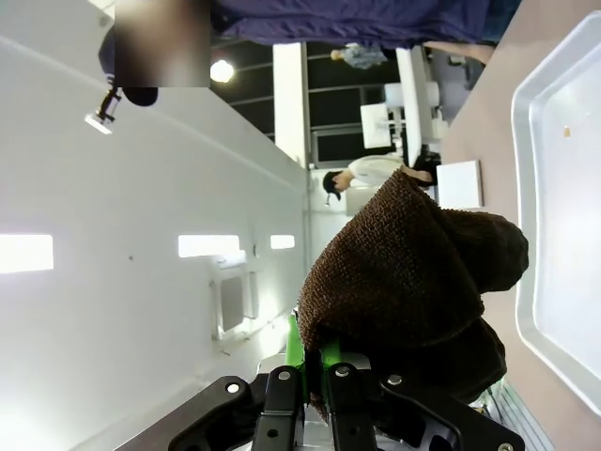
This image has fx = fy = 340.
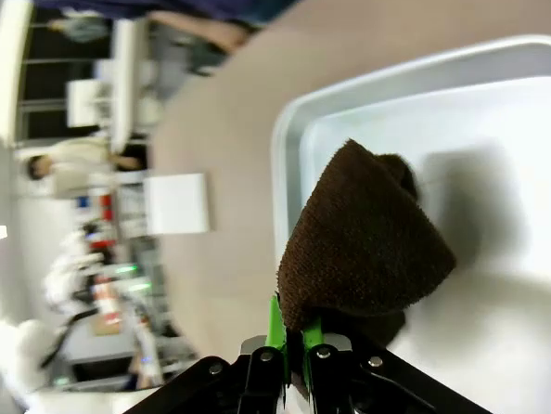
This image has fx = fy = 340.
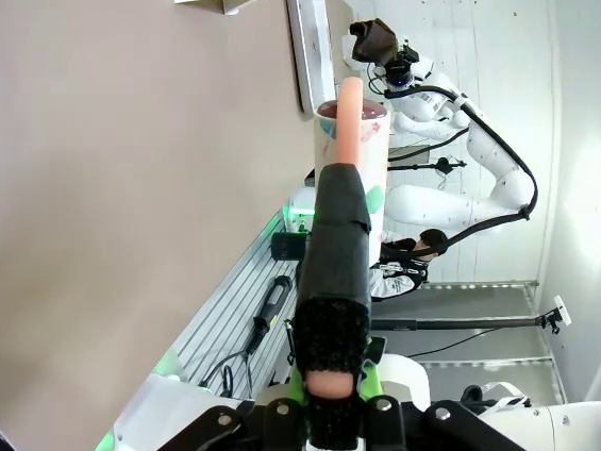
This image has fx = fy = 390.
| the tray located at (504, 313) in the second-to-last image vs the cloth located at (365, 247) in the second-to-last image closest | The cloth. |
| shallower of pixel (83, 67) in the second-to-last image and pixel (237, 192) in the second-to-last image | Pixel (237, 192) in the second-to-last image. |
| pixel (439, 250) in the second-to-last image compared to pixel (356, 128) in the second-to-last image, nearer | Pixel (439, 250) in the second-to-last image. |
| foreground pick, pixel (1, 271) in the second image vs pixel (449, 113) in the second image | Pixel (449, 113) in the second image. |
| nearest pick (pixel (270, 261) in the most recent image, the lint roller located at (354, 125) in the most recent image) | The lint roller located at (354, 125) in the most recent image. |
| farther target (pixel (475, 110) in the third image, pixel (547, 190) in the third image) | Pixel (547, 190) in the third image. |
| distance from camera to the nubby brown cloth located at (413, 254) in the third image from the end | 12 centimeters. |
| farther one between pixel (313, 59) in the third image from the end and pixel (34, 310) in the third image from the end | Pixel (313, 59) in the third image from the end. |
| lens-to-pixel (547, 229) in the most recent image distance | 383 centimeters. |
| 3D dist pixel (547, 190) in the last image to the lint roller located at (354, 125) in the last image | 446 centimeters. |
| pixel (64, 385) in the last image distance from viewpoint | 23 centimeters. |
